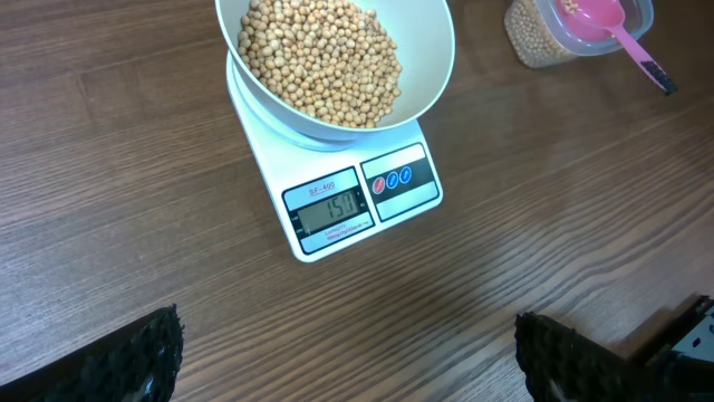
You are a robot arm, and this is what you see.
(1) Tool tip moves 15 cm along its heading. Still short of the bowl at (428, 77) afterwards? Return a boolean.
Solution: True
(2) How much more must the gripper move forward for its fingers to be level with the scale at (357, 207) (centimeters)?
Solution: The scale at (357, 207): 20.6 cm.
(3) I'd like to know the vertical offset, gripper frame, from my fingers' line to the bowl at (428, 77). In centimeters, please.
Solution: 3.6 cm up.
(4) distance left right from fingers to the bowl at (428, 77) (centimeters)?
Solution: 5.5 cm right, roughly.
